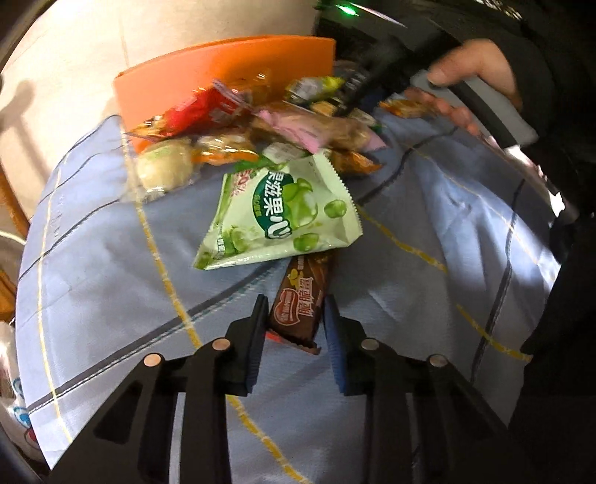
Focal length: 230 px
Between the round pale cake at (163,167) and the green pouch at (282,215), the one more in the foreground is the green pouch.
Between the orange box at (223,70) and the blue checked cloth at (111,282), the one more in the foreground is the blue checked cloth.
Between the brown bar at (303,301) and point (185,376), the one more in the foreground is point (185,376).
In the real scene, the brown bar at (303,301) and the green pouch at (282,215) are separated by 47 millimetres, point to point.
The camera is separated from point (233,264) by 131 millimetres.
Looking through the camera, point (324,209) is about 121 millimetres away.
